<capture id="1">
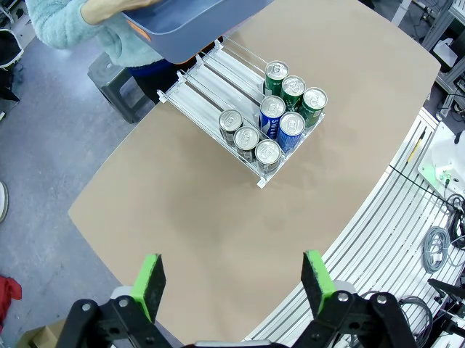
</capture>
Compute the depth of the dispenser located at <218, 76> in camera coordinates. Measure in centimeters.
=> Somewhere near 69.1 centimetres.
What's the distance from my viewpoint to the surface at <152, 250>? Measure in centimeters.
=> I'd estimate 62.4 centimetres.
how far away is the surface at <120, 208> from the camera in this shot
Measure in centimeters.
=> Close to 65.2 centimetres.
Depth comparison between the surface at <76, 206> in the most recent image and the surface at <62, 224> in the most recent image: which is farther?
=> It would be the surface at <62, 224> in the most recent image.
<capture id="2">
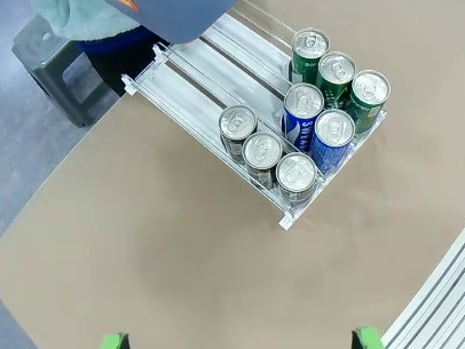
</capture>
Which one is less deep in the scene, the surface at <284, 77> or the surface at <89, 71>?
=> Looks like the surface at <284, 77>.
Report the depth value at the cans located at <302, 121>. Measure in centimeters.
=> Maybe 52.9 centimetres.
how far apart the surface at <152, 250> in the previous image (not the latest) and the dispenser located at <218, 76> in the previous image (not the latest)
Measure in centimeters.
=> I'd say 49.6 centimetres.
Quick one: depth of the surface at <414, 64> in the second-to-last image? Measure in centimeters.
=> Its depth is about 65.6 centimetres.
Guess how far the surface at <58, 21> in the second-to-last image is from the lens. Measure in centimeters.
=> It's 40.9 centimetres away.
